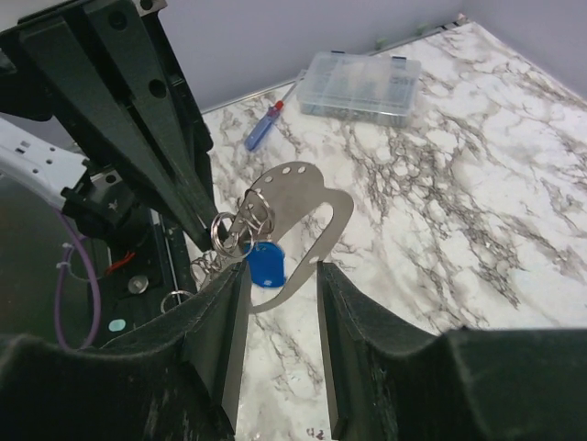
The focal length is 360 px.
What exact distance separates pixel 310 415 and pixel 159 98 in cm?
37.7

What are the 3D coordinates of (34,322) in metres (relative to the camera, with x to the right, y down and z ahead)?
(-0.379, 0.143, 0.513)

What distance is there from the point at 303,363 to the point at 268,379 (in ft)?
0.153

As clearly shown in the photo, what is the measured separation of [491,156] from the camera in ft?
1.879

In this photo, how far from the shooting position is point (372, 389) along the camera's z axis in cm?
5.0

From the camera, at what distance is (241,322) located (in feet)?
0.428

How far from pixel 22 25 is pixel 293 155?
48.1cm

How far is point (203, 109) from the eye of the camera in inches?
28.87

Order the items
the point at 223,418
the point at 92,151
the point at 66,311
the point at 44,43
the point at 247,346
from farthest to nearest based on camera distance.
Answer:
the point at 66,311, the point at 247,346, the point at 92,151, the point at 44,43, the point at 223,418

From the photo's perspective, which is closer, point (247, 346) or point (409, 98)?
point (247, 346)

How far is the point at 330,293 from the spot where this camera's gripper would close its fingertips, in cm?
4.5

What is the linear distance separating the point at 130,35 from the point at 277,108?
522mm

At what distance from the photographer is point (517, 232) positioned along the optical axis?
498 millimetres

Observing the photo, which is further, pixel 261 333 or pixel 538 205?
pixel 538 205

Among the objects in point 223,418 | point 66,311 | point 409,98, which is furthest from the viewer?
point 409,98

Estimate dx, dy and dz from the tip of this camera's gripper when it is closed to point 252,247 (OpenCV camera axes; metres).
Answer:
(-0.016, -0.007, 0.031)

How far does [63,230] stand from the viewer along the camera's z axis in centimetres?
59.4

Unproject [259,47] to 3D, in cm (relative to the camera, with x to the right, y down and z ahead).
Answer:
(-7.3, -34.6, 70.4)

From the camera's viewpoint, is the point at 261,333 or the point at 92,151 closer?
the point at 92,151

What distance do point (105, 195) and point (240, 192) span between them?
0.206 metres

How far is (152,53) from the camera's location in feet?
0.567

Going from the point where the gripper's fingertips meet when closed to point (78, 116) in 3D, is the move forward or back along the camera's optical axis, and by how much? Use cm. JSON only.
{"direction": "forward", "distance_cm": 2.0}

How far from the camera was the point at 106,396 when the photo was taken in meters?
0.048

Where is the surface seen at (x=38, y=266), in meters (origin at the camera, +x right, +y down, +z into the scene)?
(-0.409, 0.069, 0.562)

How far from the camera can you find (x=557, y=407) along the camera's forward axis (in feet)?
0.093

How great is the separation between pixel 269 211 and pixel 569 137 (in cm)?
61.8

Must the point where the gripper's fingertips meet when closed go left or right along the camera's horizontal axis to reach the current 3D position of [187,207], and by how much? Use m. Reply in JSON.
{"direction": "left", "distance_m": 0.048}
